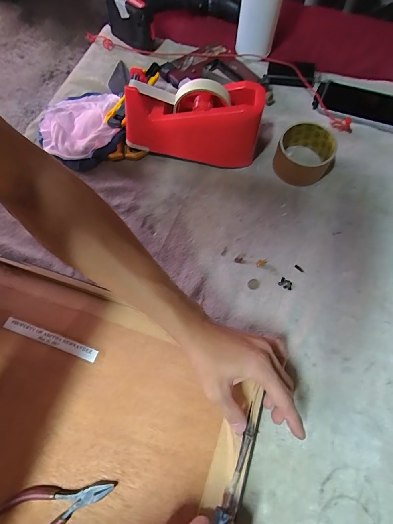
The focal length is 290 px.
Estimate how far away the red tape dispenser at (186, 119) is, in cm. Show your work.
Edges: (124, 108), (260, 123)
Physical size ≈ 20.7 cm
Size in the image = √((260 − 124)² + (123 − 108)²) = 137 px
Depth = focal length × physical size / size in the image = 290 × 20.7 / 137 = 43.8 cm
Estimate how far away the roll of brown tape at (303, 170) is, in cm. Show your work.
Edges: (274, 154), (335, 154)
Physical size ≈ 9.5 cm
Size in the image = 335 − 274 = 61 px
Depth = focal length × physical size / size in the image = 290 × 9.5 / 61 = 45.2 cm
